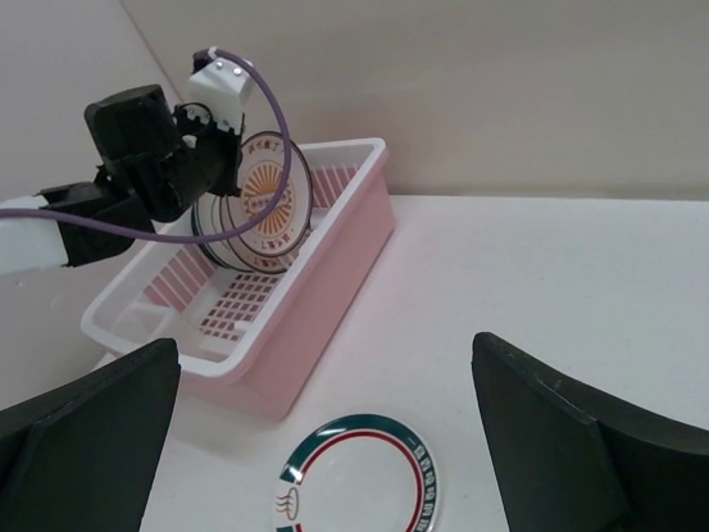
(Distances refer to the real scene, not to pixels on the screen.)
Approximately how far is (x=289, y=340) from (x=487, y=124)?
415mm

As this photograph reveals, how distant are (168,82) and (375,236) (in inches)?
21.38

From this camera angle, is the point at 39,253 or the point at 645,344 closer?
the point at 39,253

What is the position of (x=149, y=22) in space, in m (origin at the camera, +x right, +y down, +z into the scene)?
(-0.359, -0.426, 0.883)

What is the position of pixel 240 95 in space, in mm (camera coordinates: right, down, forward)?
(-114, -171, 509)

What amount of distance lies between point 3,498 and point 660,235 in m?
0.704

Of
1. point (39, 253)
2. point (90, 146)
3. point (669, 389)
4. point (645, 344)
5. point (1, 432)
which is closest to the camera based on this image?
point (1, 432)

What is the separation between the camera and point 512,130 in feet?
2.350

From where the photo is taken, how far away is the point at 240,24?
799mm

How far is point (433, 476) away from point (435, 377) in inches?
4.94

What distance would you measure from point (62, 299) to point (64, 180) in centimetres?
19.9

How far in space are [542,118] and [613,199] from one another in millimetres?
153

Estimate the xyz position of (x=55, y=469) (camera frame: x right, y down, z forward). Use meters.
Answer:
(-0.051, 0.035, 0.083)

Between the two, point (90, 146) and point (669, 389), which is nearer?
point (669, 389)

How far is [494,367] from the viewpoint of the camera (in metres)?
0.127

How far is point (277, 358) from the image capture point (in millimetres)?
576

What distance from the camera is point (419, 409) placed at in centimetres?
56.3

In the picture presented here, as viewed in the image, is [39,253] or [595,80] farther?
[595,80]

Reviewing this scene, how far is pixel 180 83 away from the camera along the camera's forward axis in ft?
3.159

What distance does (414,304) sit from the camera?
68.4cm

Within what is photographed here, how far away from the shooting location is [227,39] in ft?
2.726

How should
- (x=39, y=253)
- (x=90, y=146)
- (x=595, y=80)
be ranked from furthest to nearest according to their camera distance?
(x=90, y=146) > (x=595, y=80) > (x=39, y=253)

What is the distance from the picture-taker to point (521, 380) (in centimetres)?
10.7
